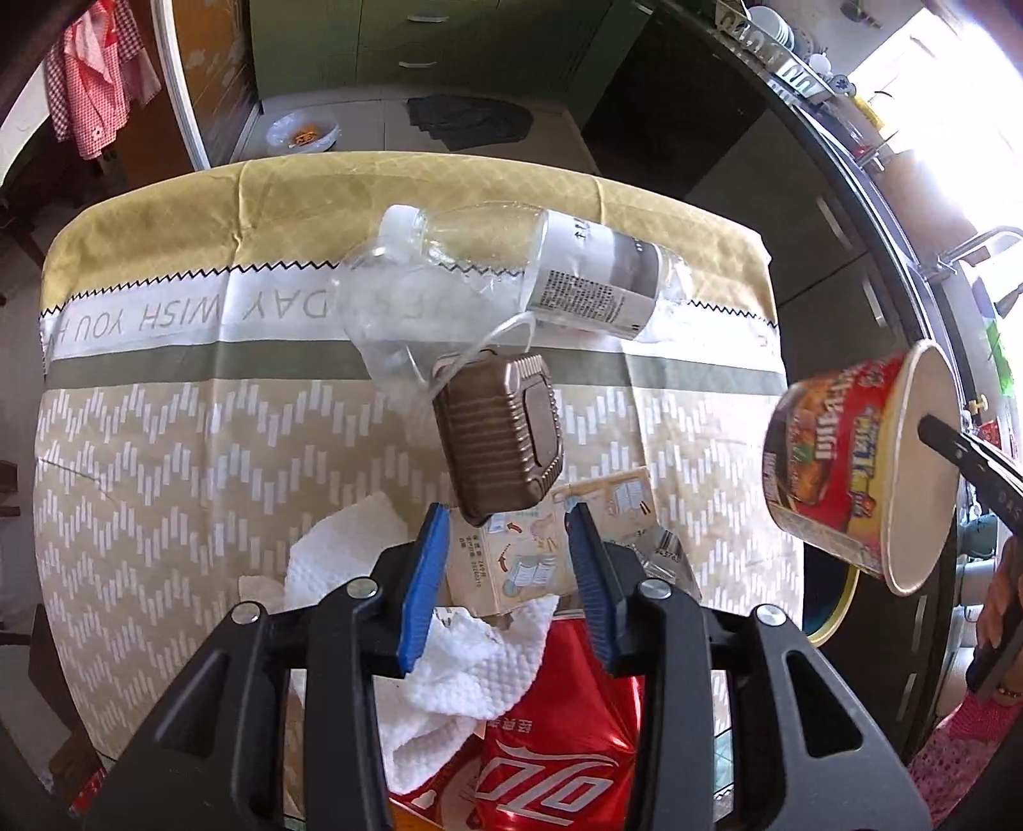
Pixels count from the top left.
Query: Tell me the distance from the viewpoint to the brown plastic container near (505, 434).
Result: 139 millimetres
Query: Tell me the distance from the viewpoint to the crushed red can near (562, 734).
Result: 115 millimetres
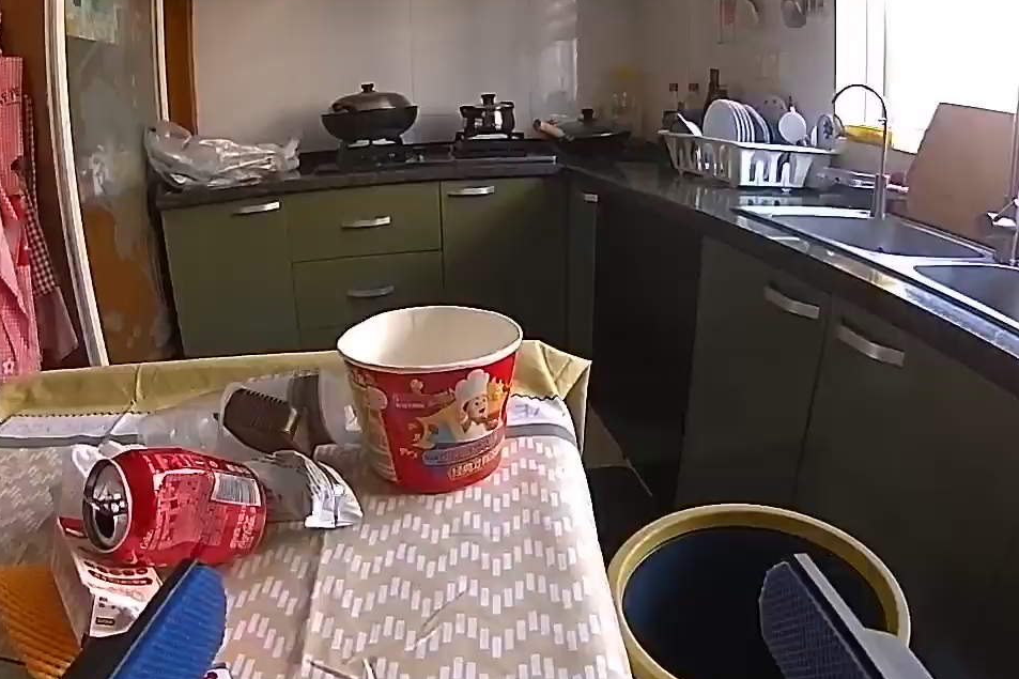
Query: Tell me the distance from the viewpoint to the red soda can near (175, 511).
Result: 347 millimetres
Query: Tell me the distance from the viewpoint to the patterned cloth near (469, 570).
Result: 409 millimetres
